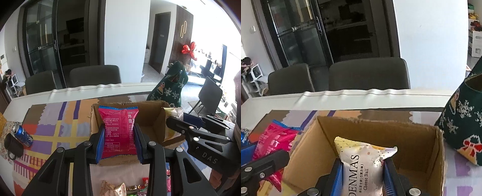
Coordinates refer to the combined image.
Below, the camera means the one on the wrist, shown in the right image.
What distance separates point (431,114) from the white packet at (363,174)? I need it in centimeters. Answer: 42.9 cm
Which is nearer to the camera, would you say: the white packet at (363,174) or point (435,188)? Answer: the white packet at (363,174)
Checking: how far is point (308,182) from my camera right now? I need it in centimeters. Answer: 25.8 cm
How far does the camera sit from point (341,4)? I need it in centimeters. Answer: 291.4 cm
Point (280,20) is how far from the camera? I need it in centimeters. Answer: 152.8 cm
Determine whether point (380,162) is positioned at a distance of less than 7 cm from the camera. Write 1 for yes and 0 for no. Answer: 0
